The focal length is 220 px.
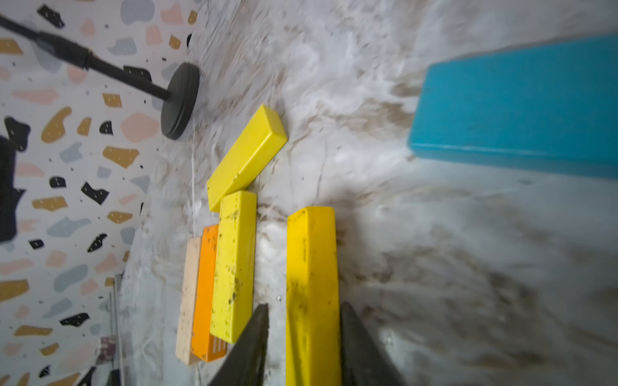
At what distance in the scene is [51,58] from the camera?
34.7 centimetres

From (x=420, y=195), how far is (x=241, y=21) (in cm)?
26.7

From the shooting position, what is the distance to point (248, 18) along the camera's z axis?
23.1 cm

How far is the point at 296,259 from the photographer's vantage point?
0.10m

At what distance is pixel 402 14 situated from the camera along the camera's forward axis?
10.5 cm

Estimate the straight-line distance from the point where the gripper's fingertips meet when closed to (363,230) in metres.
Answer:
0.04

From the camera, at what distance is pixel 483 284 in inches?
2.70

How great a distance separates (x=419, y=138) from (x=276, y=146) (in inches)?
3.71

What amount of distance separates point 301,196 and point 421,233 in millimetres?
68

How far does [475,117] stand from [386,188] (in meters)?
0.04

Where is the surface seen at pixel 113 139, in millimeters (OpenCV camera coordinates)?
(-371, -95, 419)

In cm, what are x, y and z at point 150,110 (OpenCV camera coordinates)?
(-31.5, -15.4, 44.3)

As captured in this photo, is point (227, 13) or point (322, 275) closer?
point (322, 275)

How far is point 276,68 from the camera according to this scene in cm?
17.7

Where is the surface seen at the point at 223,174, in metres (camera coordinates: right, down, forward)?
(-0.066, -0.013, 0.175)

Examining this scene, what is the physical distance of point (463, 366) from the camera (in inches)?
2.69

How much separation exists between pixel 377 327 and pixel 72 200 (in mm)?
570

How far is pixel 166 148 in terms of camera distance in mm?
371

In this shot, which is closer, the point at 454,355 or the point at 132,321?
the point at 454,355

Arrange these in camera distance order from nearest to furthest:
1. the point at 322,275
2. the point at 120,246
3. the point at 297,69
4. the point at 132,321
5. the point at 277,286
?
the point at 322,275, the point at 277,286, the point at 297,69, the point at 132,321, the point at 120,246

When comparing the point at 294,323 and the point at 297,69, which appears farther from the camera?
the point at 297,69

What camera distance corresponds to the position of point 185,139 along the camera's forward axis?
30.9cm

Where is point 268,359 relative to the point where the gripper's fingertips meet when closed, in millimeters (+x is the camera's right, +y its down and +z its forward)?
(-21, 40, 31)

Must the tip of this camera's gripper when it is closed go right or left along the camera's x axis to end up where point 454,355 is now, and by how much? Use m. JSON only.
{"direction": "right", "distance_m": 0.048}

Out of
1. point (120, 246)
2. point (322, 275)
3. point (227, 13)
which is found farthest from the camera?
point (120, 246)

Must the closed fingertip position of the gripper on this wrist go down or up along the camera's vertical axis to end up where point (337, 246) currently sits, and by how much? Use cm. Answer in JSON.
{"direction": "up", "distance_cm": 2.6}

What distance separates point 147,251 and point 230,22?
33.6 centimetres
